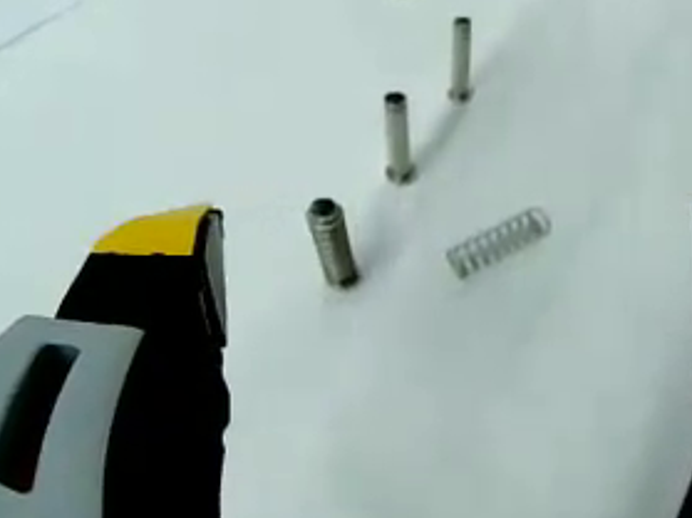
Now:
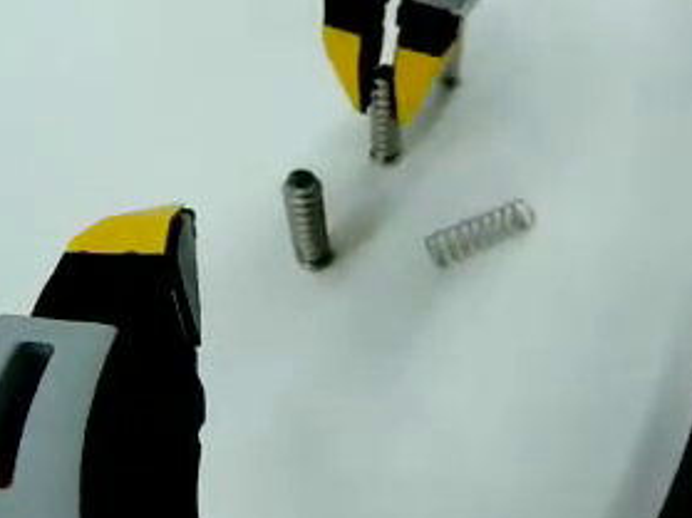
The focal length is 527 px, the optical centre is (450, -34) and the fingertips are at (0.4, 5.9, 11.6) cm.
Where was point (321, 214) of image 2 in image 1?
[344, 237]
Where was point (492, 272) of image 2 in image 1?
[510, 281]
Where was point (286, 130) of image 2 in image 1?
[306, 160]
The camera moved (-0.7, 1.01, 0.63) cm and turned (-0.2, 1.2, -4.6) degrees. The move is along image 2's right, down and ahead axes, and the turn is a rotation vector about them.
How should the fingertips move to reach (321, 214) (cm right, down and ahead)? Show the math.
In image 1: (344, 237)
Lens distortion: too large to triangulate
Estimated depth ~ 19.2 cm
Right of the camera ~ -5.2 cm
Down from the camera ~ 10.0 cm
From the fingertips = (right, down, depth) - fingertips = (-5.2, 10.0, 19.2) - (0.4, 5.9, 11.6) = (-5.6, 4.1, 7.6) cm
Between the fingers? no
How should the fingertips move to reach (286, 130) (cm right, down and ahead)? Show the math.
In image 1: (306, 160)
Lens distortion: too large to triangulate
Estimated depth ~ 28.3 cm
Right of the camera ~ -9.5 cm
Down from the camera ~ 9.4 cm
From the fingertips = (right, down, depth) - fingertips = (-9.5, 9.4, 28.3) - (0.4, 5.9, 11.6) = (-9.9, 3.5, 16.7) cm
Between the fingers? no
